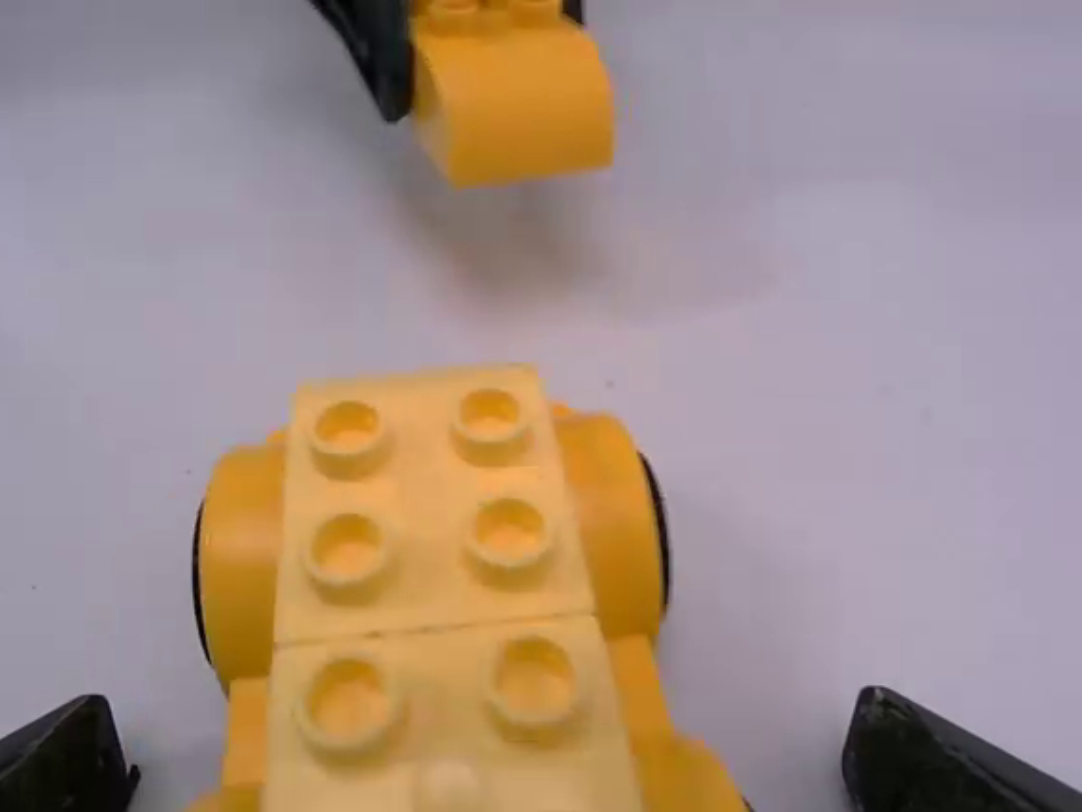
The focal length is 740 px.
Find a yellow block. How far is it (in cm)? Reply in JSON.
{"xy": [512, 93], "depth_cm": 13.3}
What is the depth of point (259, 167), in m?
0.209
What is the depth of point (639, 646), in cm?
8.6
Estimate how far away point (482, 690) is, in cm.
6.4
